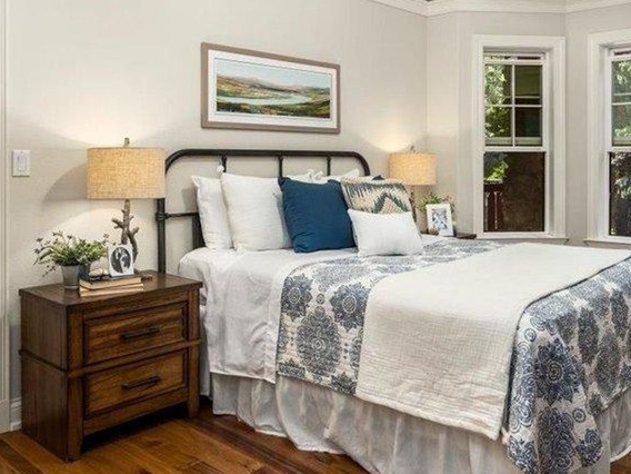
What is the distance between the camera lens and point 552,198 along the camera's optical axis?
5.06 m

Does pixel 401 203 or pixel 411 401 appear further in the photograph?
pixel 401 203

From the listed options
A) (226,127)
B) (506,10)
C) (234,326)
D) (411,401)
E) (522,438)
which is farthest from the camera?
(506,10)

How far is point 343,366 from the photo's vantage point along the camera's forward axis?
2.62 meters

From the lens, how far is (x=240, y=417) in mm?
3212

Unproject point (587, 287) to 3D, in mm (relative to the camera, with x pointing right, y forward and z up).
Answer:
(1079, 2453, -197)

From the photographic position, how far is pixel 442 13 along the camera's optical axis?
5045 millimetres

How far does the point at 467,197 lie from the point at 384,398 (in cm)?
293

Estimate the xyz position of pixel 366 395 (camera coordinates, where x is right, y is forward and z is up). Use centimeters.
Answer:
(21, 251, -59)

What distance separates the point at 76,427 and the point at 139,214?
1.14m

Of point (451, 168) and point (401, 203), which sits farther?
point (451, 168)

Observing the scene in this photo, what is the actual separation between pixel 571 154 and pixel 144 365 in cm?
364

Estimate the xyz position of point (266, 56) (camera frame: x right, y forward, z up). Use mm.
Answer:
(-306, 4021, 1164)

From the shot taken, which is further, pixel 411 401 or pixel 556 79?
pixel 556 79

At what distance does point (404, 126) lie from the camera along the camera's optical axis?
5024 millimetres

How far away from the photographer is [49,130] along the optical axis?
3.19 metres

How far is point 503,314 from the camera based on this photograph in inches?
84.0

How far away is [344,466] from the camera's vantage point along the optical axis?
2.71 meters

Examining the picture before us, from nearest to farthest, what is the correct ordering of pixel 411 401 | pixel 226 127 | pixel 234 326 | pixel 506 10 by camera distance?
pixel 411 401 < pixel 234 326 < pixel 226 127 < pixel 506 10

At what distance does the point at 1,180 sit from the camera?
3.06 m

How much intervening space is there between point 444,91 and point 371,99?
2.44ft

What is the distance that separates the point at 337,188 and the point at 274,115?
0.84m

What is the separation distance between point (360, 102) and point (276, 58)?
0.85 meters
